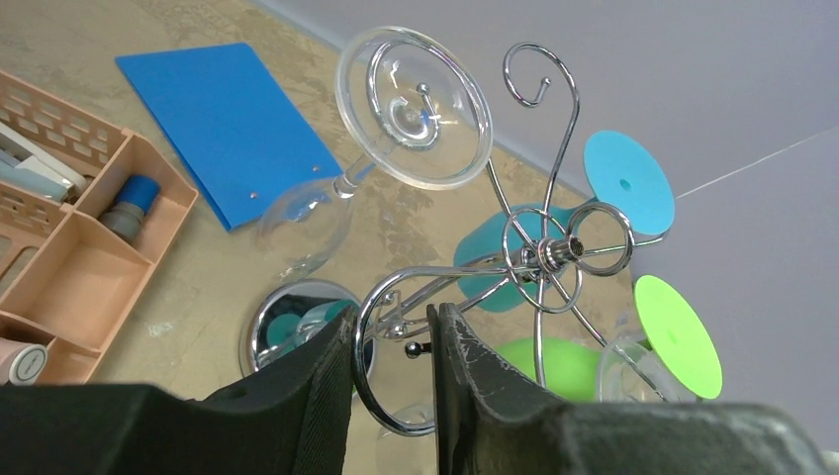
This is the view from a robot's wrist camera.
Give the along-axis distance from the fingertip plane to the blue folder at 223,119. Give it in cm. 35.5 cm
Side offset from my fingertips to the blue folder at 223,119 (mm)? 228 mm to the left
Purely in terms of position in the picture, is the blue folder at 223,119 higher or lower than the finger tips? higher
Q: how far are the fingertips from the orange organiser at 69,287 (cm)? 34.9 cm
